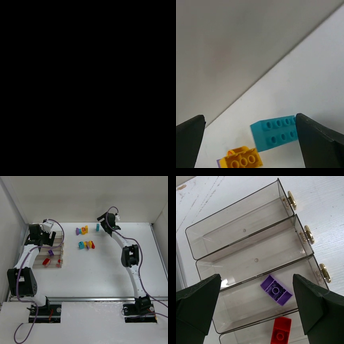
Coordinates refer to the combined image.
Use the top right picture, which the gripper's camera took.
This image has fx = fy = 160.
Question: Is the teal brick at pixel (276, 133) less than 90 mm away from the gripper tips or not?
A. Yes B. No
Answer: A

